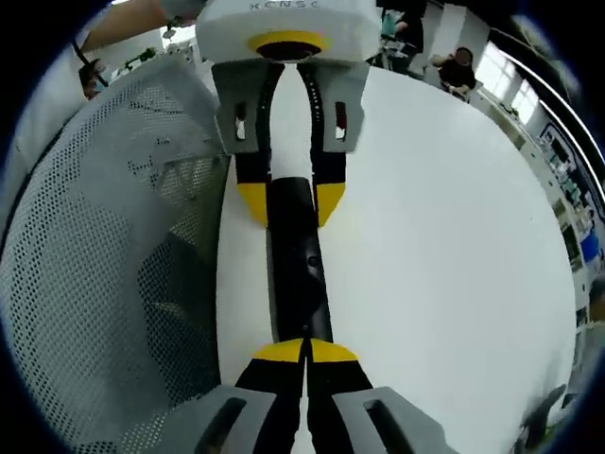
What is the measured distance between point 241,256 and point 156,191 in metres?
0.099

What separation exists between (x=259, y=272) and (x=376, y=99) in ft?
1.305

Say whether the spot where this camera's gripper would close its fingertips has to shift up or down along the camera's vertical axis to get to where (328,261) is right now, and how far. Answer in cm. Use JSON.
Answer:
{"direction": "up", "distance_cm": 4.0}

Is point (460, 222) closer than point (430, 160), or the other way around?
point (460, 222)

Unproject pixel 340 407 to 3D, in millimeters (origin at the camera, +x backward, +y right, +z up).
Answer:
(-45, 11, -50)

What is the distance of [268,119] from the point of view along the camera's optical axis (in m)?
0.112

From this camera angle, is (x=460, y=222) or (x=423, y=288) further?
(x=460, y=222)

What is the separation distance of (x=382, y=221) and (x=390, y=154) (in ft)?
0.375

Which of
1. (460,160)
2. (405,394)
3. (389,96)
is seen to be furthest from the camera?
(389,96)

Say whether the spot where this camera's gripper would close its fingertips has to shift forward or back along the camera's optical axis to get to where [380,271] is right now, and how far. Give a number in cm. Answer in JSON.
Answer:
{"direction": "forward", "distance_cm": 3.2}

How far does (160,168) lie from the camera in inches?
5.45

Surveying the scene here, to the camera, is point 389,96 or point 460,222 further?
point 389,96

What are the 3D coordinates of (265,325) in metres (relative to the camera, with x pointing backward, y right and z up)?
(-0.137, -0.029, -0.062)

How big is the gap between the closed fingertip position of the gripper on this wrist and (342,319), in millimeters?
23

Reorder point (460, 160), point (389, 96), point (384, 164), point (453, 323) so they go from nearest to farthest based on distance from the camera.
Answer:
point (453, 323), point (384, 164), point (460, 160), point (389, 96)

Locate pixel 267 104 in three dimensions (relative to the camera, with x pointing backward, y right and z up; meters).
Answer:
(-0.100, -0.023, 0.084)

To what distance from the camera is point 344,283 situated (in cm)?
15.4

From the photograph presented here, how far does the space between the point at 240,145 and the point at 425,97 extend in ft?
1.972

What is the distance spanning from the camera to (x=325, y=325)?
12.6 centimetres

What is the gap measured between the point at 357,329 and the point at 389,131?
0.919 feet

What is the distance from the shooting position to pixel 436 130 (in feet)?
0.947

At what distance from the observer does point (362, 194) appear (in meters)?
0.194

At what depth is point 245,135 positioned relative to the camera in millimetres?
107

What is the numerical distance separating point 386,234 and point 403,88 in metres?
0.522

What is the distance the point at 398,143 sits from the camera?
0.796 feet

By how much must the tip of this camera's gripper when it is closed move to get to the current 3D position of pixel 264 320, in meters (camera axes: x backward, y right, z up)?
(-0.011, -0.041, -0.003)

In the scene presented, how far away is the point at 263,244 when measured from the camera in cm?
16.4
